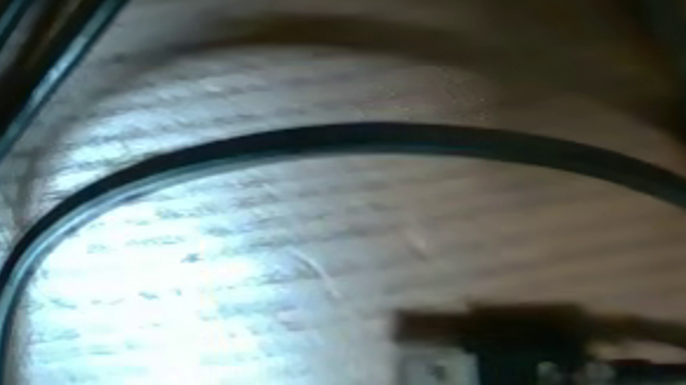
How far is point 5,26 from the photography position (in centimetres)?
9.7

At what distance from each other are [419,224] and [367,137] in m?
0.02

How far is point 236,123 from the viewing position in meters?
0.11

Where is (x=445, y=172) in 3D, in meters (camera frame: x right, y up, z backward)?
(0.015, 0.003, -0.124)

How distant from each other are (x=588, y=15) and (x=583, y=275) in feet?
0.15

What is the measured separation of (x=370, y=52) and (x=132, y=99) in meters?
0.04

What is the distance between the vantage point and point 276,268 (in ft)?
0.41

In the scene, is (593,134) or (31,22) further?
(593,134)

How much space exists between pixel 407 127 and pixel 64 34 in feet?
0.17

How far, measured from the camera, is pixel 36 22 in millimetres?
99

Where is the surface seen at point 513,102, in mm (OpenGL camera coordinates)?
(25, 14, -121)

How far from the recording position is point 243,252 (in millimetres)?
123

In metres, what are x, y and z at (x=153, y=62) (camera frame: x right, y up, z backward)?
(-0.027, 0.019, -0.106)

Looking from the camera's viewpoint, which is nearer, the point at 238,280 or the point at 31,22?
the point at 31,22

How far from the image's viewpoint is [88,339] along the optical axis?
0.12 meters

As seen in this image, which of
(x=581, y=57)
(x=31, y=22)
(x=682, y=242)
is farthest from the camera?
(x=682, y=242)

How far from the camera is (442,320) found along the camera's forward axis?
0.14 meters

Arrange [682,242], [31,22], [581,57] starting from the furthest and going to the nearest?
[682,242], [581,57], [31,22]

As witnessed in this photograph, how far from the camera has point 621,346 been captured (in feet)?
0.49

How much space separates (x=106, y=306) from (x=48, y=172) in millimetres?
26

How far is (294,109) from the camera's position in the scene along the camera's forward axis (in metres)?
0.11

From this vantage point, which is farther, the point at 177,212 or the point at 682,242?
the point at 682,242

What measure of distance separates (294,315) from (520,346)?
0.129 feet
